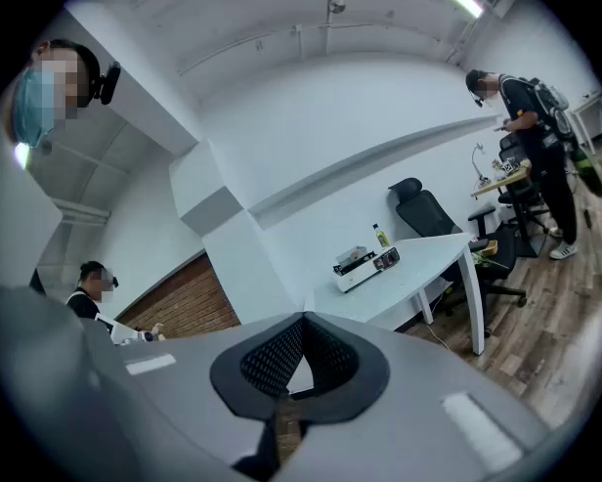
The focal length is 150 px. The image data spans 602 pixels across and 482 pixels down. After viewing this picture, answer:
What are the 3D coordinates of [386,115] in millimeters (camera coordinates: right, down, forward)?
(764, -1130, 979)

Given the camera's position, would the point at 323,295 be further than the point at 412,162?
No

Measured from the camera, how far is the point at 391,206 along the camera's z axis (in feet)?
3.499

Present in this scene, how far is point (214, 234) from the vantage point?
960 millimetres

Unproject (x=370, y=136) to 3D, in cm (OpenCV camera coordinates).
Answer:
(55.4, -83.6, 96.9)

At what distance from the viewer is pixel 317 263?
107.3 centimetres

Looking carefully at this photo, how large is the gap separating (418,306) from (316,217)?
113.3 cm

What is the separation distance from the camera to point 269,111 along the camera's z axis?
1.054m

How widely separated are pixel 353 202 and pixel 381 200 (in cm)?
24.2

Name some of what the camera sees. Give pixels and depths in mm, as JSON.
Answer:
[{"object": "stove", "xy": [365, 270], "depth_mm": 630}]

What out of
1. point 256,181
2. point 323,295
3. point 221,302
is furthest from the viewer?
point 221,302

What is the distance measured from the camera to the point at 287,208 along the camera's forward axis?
1.127 meters

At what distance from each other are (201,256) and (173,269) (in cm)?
28.1

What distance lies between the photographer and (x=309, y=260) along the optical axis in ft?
3.542

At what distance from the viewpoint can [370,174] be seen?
3.621 ft

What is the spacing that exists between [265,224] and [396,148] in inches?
53.94

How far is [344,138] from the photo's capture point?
0.983 metres

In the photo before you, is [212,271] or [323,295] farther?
[212,271]
